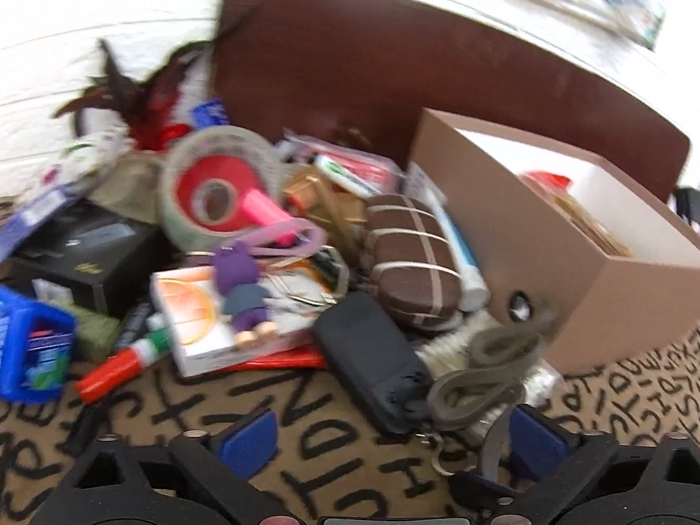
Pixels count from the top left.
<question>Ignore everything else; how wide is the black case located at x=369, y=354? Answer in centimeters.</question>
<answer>4.7 cm</answer>
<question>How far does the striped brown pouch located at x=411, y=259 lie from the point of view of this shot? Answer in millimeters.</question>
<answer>256 mm</answer>
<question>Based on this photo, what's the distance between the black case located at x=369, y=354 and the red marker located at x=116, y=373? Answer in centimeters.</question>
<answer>14.3 cm</answer>
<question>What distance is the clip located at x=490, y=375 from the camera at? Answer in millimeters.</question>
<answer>200 mm</answer>
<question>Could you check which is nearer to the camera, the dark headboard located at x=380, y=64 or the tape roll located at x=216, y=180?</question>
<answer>the tape roll</answer>
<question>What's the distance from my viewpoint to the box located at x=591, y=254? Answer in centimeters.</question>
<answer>20.8 cm</answer>
